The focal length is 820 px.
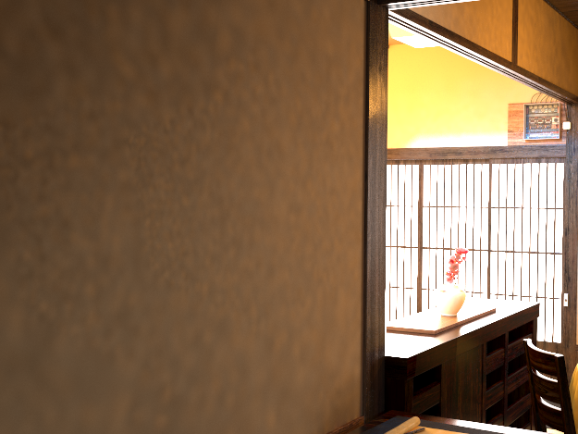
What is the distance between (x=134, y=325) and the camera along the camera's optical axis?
7.16 ft

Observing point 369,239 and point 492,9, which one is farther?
point 492,9

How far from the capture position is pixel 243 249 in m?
2.60

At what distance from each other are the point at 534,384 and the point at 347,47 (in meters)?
1.87

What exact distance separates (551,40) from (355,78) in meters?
3.18

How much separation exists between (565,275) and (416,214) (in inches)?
122

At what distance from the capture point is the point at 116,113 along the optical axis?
2109mm

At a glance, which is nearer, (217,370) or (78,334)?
(78,334)

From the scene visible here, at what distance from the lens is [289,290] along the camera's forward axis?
285 centimetres

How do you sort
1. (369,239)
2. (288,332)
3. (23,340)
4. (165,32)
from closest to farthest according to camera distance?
(23,340) < (165,32) < (288,332) < (369,239)

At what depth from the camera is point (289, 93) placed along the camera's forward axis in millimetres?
2820

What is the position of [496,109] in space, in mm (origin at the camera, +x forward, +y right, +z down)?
(7054, 1802, -933)

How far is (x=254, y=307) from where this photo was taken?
2.66 meters

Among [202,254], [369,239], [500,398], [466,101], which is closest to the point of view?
[202,254]

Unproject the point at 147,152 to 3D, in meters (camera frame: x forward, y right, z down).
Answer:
(2.21, -0.38, -0.17)

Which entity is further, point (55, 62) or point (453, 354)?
point (453, 354)

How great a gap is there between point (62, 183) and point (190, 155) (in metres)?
0.49

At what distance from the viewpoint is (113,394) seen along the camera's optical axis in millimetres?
2119

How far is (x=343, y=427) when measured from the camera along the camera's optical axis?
10.4 ft

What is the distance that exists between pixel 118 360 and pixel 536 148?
545cm

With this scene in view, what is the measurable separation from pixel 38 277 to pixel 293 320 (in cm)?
115

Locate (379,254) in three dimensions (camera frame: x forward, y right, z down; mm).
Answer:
(3426, 381, 159)

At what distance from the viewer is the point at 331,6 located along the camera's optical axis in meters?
3.06
